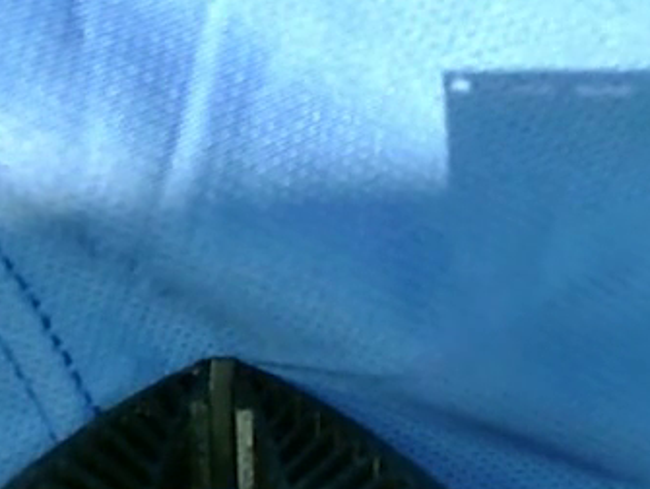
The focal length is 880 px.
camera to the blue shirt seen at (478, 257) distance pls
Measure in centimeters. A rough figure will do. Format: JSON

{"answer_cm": 12}

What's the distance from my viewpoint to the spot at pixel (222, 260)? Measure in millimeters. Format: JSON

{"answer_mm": 118}

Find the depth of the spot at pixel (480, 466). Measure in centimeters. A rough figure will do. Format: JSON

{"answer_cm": 13}

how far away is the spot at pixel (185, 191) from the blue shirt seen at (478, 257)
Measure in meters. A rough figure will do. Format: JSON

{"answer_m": 0.04}

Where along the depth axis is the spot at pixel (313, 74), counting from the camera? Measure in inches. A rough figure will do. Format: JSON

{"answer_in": 4}

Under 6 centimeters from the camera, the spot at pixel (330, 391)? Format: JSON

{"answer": false}

